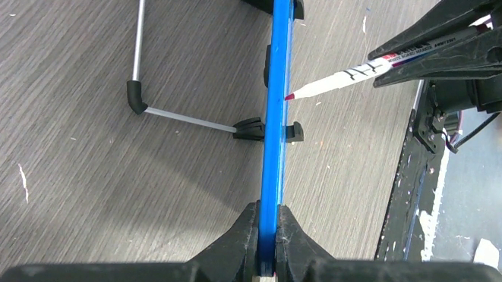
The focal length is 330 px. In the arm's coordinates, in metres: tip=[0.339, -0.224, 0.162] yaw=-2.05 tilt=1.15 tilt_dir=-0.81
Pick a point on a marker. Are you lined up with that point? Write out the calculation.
Marker: at (374, 67)
Going straight down, the gripper lands at: (161, 217)
Error right in the picture ≈ 0.080 m
Error up in the picture ≈ 0.092 m
Picture right, in the arm's axes = (cos(yaw), sin(yaw)) = (cos(-2.05), sin(-2.05)) = (-0.461, -0.887)
Picture up, in the arm's axes = (-sin(yaw), cos(yaw)) = (0.887, -0.461)
Move = error right × picture right + error up × picture up = 0.080 × (-0.461, -0.887) + 0.092 × (0.887, -0.461) = (0.045, -0.113) m
Goal = tip + move = (0.339, -0.224) + (0.045, -0.113) = (0.384, -0.337) m
Length of the move = √(0.045² + (-0.113)²) = 0.122 m
Lined up (within 0.02 m)? 0.122 ≥ 0.02, so no
